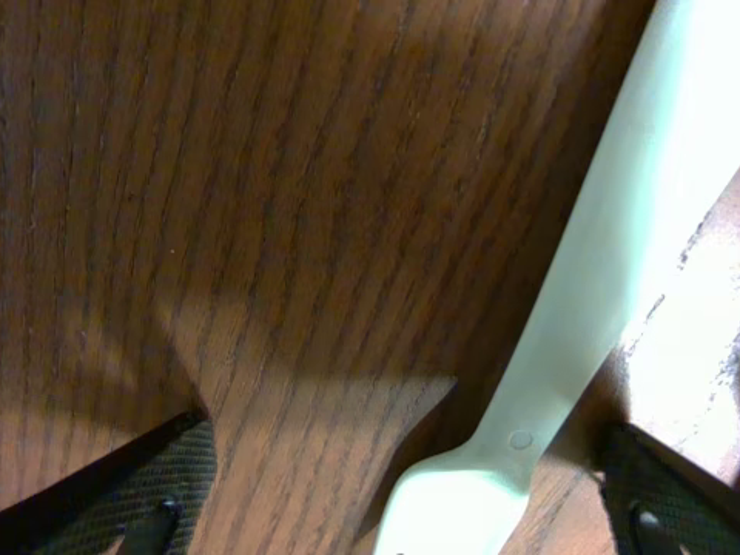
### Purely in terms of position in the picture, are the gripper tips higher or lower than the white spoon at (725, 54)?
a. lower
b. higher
a. lower

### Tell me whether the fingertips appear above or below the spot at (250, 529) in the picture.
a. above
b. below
a. above

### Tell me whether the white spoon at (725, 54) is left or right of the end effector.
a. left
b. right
b. right

